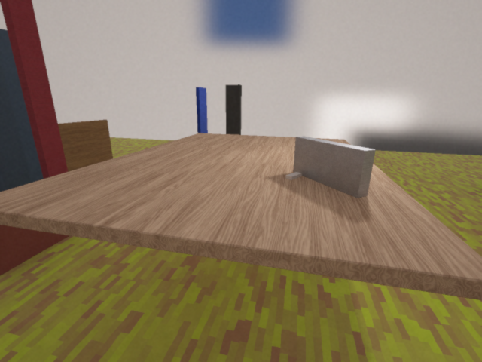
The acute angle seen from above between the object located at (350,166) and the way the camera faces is 26°.
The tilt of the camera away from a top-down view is 72°.
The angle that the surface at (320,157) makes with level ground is 90°.
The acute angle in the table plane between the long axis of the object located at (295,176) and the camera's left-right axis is 45°.
